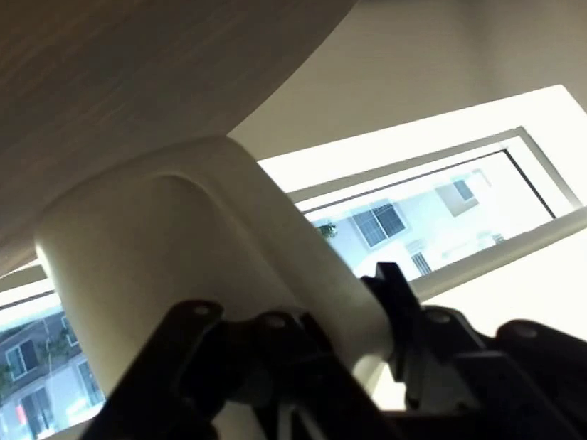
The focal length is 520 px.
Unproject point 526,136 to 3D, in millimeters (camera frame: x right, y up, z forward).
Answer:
(527, 189, 1215)

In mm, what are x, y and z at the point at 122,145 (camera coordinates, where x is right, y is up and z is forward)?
(-99, 43, 299)

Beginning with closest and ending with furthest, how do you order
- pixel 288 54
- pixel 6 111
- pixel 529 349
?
pixel 529 349 → pixel 6 111 → pixel 288 54

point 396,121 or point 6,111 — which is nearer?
point 6,111

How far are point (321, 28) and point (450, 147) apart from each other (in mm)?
919

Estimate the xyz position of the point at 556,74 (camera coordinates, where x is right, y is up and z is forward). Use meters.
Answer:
(0.557, 0.309, 1.141)

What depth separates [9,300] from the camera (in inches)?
32.41

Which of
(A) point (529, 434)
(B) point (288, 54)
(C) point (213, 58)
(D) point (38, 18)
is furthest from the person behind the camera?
(B) point (288, 54)

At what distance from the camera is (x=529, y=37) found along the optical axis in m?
1.178

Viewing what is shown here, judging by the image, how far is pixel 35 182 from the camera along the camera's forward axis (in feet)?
0.957

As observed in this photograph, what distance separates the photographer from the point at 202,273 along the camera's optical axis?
0.146 m

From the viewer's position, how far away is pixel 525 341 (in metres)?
0.116

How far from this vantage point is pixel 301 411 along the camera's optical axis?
0.312 ft

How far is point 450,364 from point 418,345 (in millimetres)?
17

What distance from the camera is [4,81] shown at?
22.2 cm

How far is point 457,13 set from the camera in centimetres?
114.4

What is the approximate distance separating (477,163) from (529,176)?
11.6 cm

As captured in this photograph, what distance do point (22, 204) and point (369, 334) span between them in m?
0.257

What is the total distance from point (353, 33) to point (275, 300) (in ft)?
3.195

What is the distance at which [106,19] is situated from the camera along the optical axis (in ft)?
0.719

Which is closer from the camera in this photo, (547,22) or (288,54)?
(288,54)

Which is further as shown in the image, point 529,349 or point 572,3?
point 572,3

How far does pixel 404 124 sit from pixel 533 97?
0.358m
